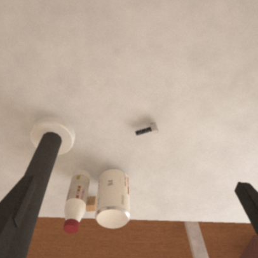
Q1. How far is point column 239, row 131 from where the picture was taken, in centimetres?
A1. 49.3 centimetres

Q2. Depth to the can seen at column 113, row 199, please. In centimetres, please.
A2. 47.6 centimetres

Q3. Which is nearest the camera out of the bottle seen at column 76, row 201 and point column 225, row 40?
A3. Point column 225, row 40

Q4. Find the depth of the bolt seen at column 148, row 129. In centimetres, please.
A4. 46.6 centimetres

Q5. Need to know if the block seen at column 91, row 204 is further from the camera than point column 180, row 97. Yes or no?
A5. Yes

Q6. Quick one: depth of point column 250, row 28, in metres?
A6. 0.367 metres

